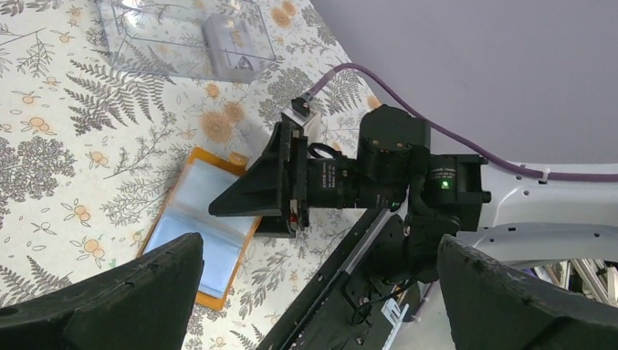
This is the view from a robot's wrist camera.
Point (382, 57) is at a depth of 0.778m.
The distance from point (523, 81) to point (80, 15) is 0.664m.
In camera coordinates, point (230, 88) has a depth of 0.563m.
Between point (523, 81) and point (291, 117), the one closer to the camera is point (291, 117).
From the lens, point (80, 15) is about 0.464m away.
